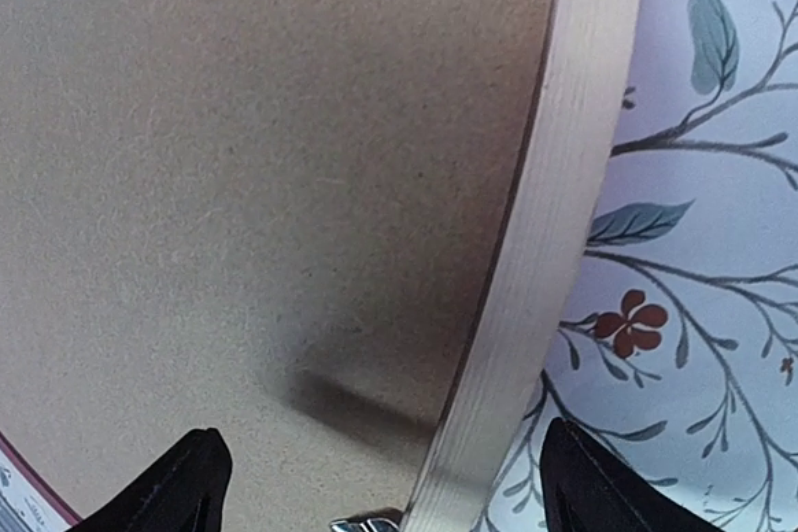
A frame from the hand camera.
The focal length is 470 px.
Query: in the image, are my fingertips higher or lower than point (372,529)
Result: higher
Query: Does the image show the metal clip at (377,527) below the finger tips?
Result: yes
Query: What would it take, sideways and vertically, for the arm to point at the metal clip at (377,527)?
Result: 0.0 inches to the left, 1.2 inches down
